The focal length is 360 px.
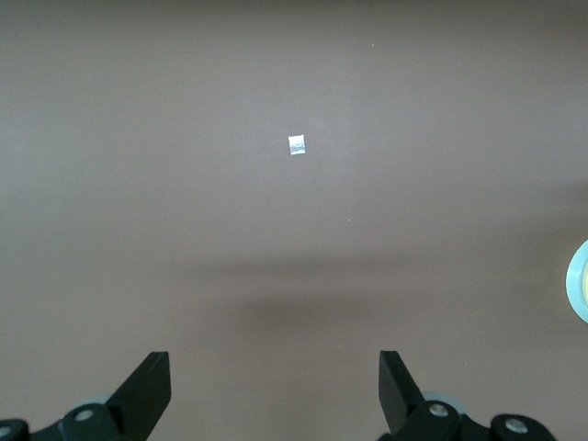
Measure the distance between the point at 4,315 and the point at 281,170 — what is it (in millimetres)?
547

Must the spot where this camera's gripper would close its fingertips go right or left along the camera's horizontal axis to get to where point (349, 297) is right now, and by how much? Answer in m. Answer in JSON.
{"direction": "right", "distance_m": 0.099}

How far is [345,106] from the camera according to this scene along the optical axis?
565 millimetres

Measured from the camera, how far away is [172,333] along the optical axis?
2.020 feet

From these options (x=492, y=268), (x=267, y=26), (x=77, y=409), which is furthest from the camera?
(x=492, y=268)

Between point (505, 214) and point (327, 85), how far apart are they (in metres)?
0.359

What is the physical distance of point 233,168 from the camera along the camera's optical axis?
22.81 inches

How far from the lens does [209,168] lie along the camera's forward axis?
0.580 m

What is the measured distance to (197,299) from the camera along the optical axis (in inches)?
23.92

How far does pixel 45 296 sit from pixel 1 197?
18.0 cm

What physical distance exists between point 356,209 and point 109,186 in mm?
410

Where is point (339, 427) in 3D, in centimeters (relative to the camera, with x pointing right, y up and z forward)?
(7.6, -36.3, 63.2)

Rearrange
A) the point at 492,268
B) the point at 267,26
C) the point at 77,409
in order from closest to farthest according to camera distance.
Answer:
1. the point at 77,409
2. the point at 267,26
3. the point at 492,268

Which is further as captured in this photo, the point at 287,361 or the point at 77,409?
the point at 287,361

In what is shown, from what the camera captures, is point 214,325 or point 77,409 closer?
point 77,409

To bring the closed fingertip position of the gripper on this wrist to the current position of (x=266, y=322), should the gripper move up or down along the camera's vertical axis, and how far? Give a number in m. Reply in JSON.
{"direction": "down", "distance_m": 0.107}

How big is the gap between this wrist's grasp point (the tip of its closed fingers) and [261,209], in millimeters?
434

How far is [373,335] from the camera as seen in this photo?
0.610m

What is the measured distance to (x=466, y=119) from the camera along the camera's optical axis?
1.853 feet

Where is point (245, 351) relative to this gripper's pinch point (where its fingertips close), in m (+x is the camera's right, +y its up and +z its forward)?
(-0.078, -0.158, 0.453)

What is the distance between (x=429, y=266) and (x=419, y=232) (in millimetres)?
61

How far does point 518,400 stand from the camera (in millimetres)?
621

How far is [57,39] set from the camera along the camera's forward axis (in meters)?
0.560

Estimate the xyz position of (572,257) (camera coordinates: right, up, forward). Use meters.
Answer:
(0.460, -0.055, 0.588)

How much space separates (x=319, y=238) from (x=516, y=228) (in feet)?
1.073

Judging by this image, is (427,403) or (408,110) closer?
(427,403)

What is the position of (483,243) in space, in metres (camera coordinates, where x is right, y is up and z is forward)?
(0.310, -0.031, 0.588)
